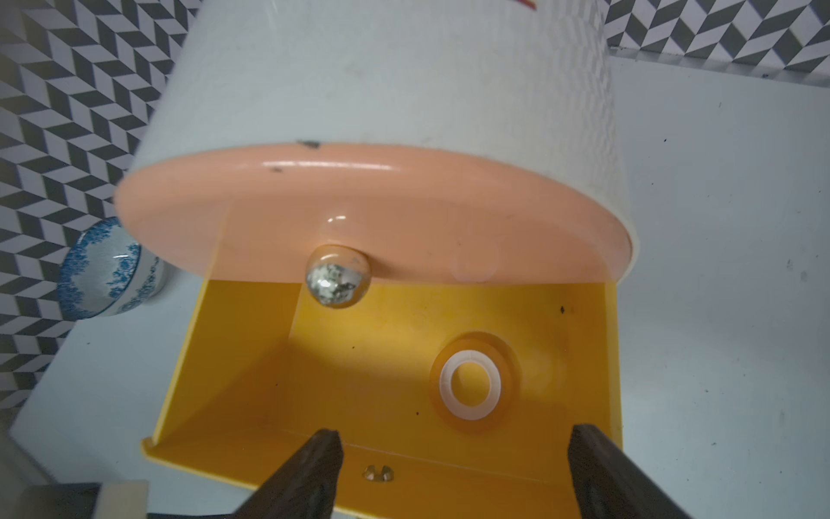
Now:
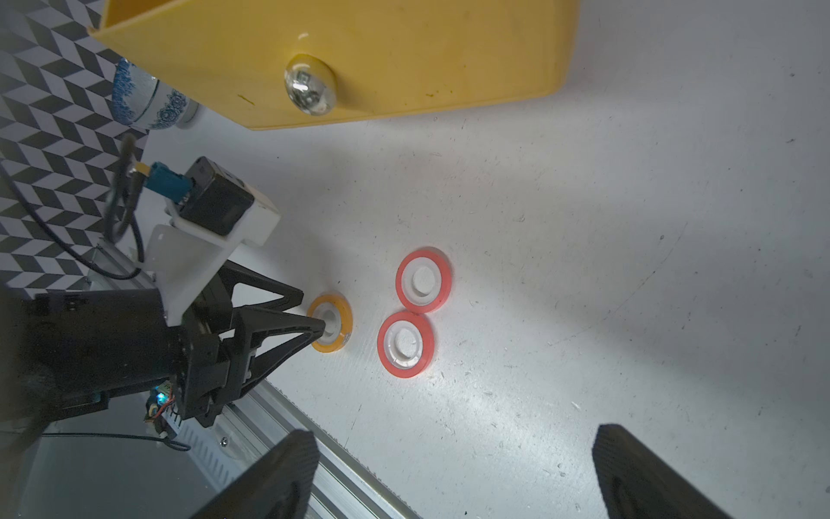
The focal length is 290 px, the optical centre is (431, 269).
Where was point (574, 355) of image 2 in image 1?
out of view
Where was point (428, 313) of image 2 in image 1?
out of view
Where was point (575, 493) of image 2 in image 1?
out of view
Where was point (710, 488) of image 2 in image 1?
out of view
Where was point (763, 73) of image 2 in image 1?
[673, 380]
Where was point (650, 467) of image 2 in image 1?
on the gripper
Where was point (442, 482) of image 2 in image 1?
out of view
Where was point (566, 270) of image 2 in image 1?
out of view
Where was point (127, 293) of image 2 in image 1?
moved
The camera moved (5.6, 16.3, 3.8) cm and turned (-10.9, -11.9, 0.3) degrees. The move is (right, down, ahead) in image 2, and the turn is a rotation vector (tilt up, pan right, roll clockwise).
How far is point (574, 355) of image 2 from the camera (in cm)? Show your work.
Match in image 1: out of view, so can't triangulate
Depth by eye ≈ 20.7 cm
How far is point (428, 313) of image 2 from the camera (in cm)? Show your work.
Match in image 1: out of view, so can't triangulate
Depth by eye ≈ 25.0 cm
